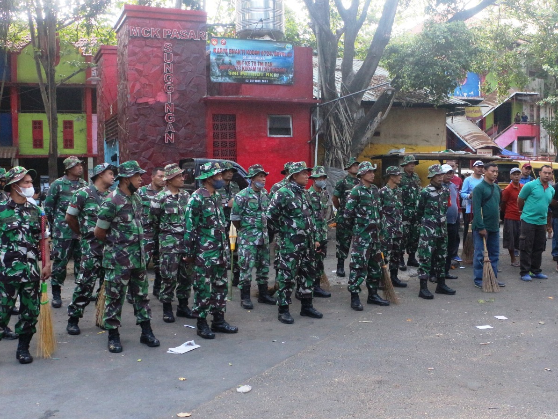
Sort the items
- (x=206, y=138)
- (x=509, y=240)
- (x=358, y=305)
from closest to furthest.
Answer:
(x=358, y=305) < (x=509, y=240) < (x=206, y=138)

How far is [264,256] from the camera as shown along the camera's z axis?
26.0ft

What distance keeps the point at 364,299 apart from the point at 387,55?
32.7ft

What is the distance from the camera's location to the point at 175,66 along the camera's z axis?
1484cm

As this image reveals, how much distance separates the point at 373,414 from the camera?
4.18 meters

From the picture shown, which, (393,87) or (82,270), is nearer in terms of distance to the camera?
(82,270)

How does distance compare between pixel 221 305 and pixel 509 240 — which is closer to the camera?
pixel 221 305

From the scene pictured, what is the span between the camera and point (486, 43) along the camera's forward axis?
26.7 m

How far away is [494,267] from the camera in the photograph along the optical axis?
28.6 ft

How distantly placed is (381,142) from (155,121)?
27.5 feet

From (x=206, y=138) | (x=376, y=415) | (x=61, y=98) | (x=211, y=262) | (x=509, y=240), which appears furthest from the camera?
(x=61, y=98)

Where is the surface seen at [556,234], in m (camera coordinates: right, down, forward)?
(5.18, 0.46, 10.61)

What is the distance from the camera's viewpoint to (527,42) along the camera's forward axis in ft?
87.4

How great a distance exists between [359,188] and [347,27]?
376 inches

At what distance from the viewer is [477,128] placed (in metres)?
28.0

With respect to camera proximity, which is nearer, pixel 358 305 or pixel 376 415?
pixel 376 415

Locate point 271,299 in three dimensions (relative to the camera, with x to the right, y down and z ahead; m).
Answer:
(-0.10, 1.22, 7.90)

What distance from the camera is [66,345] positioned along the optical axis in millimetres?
6025

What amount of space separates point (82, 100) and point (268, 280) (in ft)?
66.1

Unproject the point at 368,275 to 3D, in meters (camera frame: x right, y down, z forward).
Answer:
(1.16, 0.85, 7.49)

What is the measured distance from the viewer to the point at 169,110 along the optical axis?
585 inches

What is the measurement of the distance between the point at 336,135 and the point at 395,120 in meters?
4.32

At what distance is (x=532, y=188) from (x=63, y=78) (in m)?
21.0
